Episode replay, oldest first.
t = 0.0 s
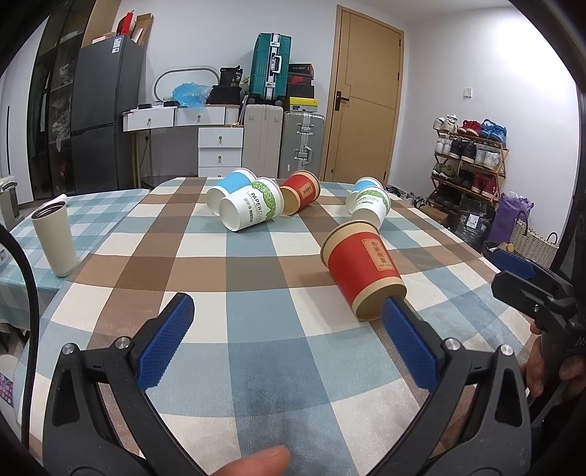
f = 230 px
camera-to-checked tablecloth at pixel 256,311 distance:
20 cm
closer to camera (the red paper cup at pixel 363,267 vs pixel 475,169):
the red paper cup at pixel 363,267
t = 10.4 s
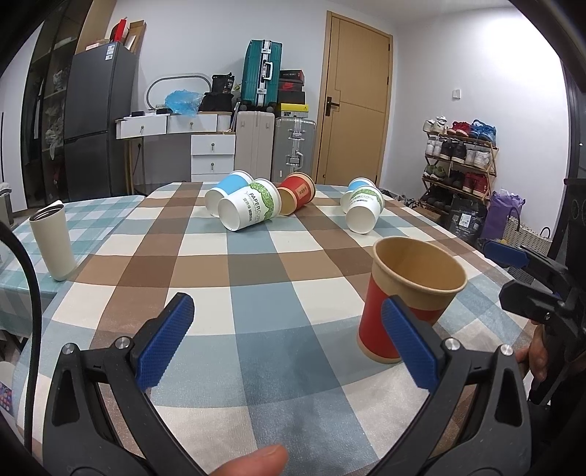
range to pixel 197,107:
152 cm
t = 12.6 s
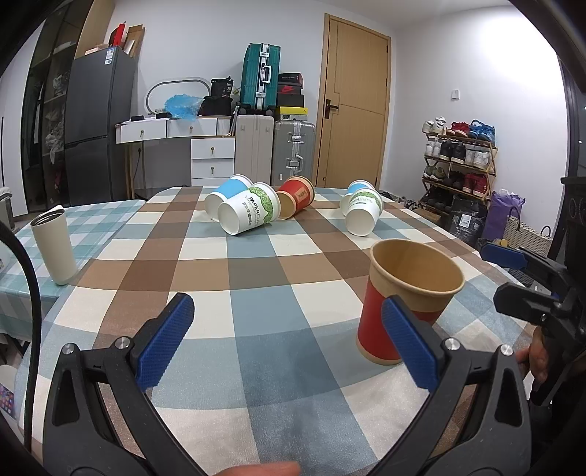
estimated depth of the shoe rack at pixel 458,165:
139 cm
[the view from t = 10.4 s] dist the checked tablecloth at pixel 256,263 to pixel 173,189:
42 cm
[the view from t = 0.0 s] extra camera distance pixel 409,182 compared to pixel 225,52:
80 cm
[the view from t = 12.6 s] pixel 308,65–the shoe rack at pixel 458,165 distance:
180 cm
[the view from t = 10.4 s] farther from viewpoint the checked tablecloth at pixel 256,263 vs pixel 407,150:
pixel 407,150
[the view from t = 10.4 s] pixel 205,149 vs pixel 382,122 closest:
pixel 205,149
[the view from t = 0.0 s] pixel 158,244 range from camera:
28 cm
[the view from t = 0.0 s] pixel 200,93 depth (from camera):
149 cm
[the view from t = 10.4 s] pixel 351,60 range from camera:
202 cm
